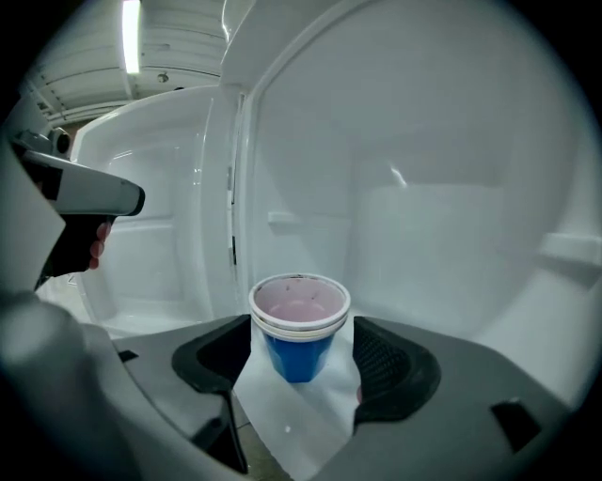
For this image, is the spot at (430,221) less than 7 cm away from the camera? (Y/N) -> N
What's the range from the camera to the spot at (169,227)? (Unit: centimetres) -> I'd say 14.5 cm.
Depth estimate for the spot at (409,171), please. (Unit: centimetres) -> Maybe 14.2 cm.
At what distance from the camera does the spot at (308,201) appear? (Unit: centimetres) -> Estimated at 18.1 cm.
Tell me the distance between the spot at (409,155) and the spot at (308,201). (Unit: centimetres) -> 14.7 cm
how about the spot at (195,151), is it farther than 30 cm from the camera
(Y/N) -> N
